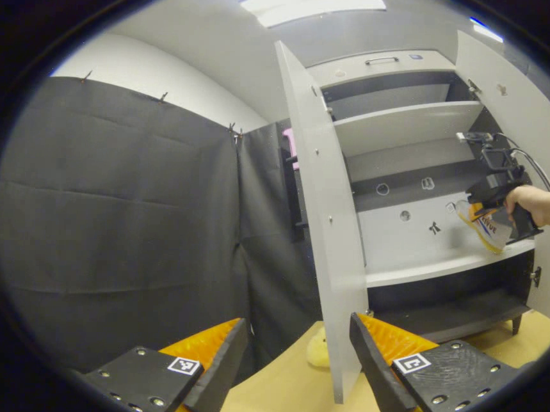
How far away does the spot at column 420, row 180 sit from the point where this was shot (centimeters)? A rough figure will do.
I'd say 55 centimeters.

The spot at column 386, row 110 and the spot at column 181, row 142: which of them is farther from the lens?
The spot at column 181, row 142 sits farther back.

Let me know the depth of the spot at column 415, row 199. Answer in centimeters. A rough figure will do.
56 centimeters from the camera.

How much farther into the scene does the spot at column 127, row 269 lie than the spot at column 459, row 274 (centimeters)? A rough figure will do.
About 18 centimeters.

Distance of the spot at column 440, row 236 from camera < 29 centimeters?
no

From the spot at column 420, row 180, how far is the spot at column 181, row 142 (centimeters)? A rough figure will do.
Looks like 112 centimeters.

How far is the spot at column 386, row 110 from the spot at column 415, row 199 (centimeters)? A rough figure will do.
Looks like 34 centimeters.

